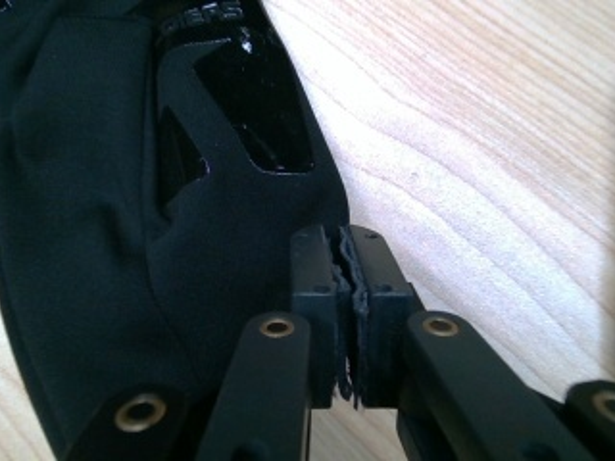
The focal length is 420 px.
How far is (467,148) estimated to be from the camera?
0.131 metres

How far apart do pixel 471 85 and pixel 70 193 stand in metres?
0.124

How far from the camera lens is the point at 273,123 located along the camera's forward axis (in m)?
0.112

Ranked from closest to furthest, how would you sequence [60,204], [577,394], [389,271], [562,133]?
[577,394] → [389,271] → [60,204] → [562,133]

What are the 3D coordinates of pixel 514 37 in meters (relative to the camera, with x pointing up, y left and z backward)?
(0.065, -0.069, -0.140)

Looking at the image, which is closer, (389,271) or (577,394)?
(577,394)

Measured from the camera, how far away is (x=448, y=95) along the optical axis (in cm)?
13.5

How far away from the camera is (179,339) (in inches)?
3.73

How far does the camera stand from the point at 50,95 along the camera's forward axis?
0.376 ft

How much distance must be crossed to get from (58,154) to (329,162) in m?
0.073

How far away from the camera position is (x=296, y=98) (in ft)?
0.388

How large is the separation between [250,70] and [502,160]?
0.081 m

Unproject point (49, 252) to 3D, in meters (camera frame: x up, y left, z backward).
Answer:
(-0.005, 0.062, -0.099)

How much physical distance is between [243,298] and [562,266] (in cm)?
9.2

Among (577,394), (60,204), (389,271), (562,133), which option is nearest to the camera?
(577,394)

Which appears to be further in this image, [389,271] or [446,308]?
[446,308]

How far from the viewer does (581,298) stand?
0.120 meters

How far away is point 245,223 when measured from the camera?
10.1 cm

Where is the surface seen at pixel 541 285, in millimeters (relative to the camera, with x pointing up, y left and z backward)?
(-16, -67, -121)

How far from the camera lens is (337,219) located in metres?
0.105

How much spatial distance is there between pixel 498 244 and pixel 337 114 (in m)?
0.063

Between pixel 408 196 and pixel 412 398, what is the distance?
69 millimetres

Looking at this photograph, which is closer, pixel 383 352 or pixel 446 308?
pixel 383 352
